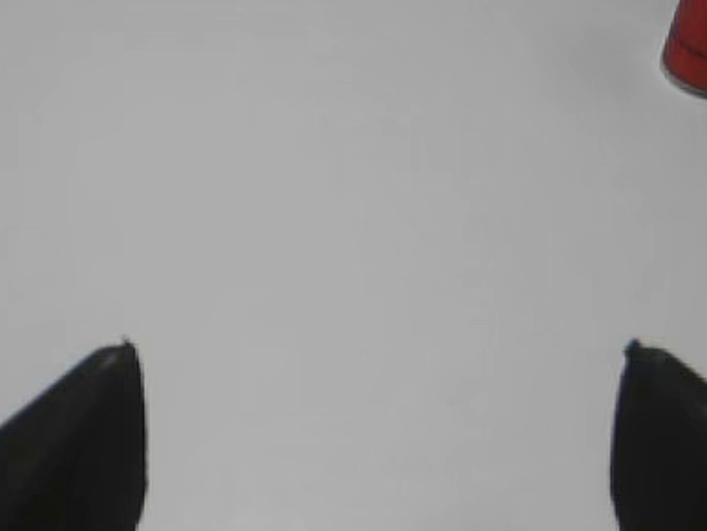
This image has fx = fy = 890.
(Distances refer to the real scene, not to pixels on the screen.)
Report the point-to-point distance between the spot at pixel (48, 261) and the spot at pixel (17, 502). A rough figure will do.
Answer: Just about 15 inches.
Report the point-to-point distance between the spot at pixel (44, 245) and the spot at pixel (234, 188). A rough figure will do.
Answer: Just about 4 inches.
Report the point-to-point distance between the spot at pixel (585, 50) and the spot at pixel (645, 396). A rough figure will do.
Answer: Just about 19 inches.
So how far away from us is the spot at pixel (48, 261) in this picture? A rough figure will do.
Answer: 17 inches or so.
